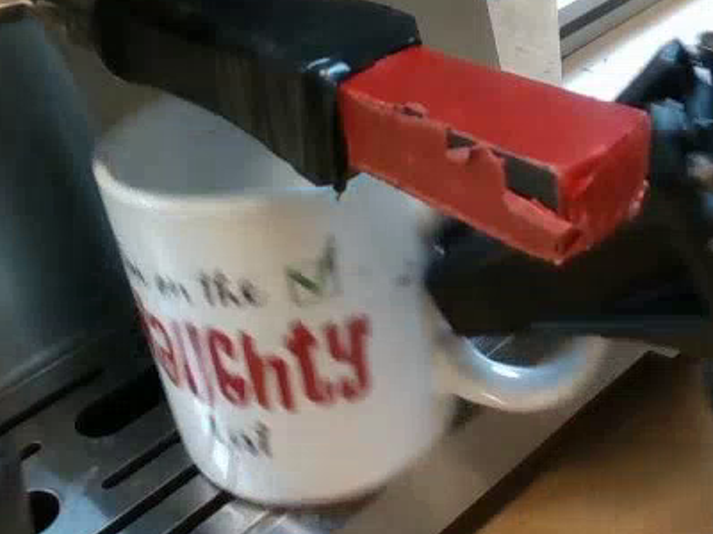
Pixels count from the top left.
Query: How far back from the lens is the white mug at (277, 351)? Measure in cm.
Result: about 26.0 centimeters
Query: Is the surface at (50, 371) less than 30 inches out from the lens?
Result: yep
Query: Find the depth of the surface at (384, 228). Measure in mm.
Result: about 252 millimeters
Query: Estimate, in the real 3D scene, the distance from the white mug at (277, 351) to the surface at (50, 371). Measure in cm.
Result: about 12.6 centimeters
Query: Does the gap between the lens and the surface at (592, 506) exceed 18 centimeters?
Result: yep
